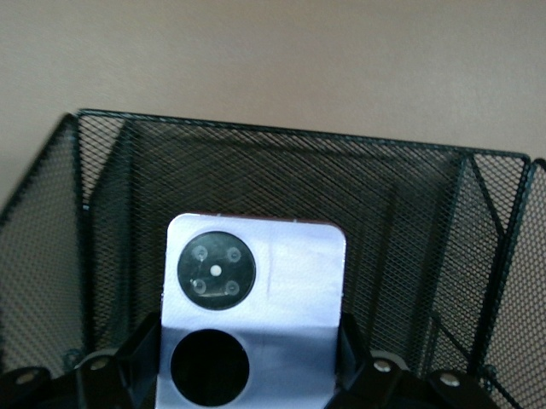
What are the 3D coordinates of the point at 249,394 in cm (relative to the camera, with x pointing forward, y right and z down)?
(13.2, -1.0, 7.6)

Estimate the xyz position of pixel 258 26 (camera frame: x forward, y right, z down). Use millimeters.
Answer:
(218, -11, -119)

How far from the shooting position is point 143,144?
0.739ft

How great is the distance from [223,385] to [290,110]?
0.17 metres

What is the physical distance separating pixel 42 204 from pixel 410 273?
0.24 metres

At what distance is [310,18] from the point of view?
21.9cm

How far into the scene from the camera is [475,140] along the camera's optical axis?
0.25 meters

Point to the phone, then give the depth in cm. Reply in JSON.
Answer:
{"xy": [256, 298], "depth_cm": 13.2}

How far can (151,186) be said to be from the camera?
0.760ft

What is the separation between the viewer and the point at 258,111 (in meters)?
0.23

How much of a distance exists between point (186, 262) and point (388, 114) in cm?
18.1

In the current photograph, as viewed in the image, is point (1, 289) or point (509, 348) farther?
point (509, 348)

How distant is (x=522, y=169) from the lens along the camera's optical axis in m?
0.18

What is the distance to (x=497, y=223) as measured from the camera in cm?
20.0

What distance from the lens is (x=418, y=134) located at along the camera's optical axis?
0.793ft

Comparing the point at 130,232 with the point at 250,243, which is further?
the point at 130,232

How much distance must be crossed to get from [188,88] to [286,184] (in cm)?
9.4
